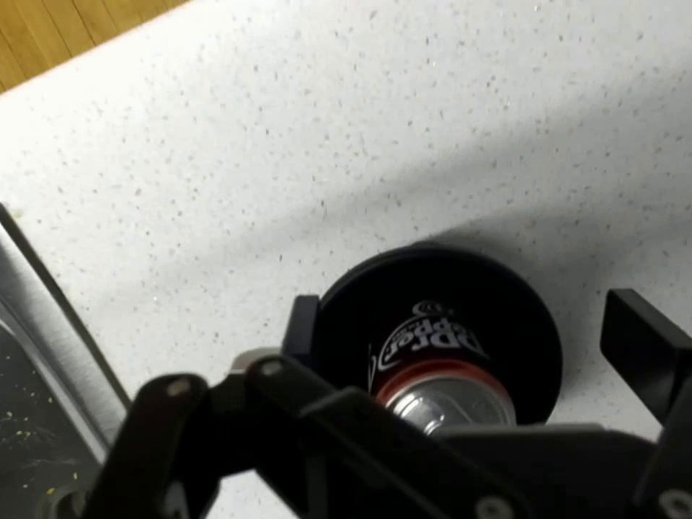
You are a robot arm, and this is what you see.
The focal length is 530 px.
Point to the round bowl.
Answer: x=535, y=339
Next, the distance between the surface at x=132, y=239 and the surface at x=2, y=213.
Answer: Estimated: 7.3 cm.
